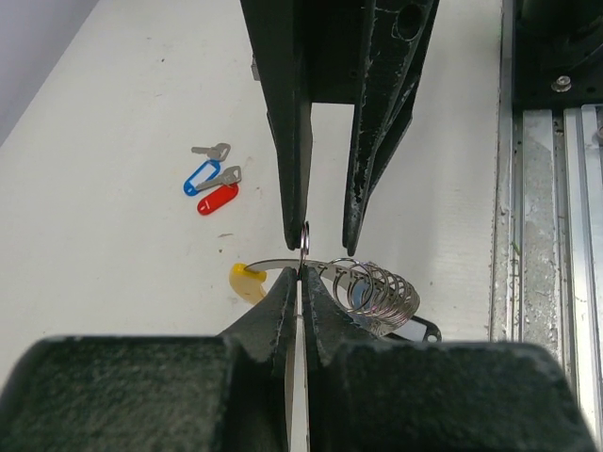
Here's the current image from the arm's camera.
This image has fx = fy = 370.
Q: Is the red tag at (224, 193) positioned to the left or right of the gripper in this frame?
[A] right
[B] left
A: B
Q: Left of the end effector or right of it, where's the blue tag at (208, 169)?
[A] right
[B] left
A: B
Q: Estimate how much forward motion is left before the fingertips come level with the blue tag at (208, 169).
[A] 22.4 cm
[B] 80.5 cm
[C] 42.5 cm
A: A
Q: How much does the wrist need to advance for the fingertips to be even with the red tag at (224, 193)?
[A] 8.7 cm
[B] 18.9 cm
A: B
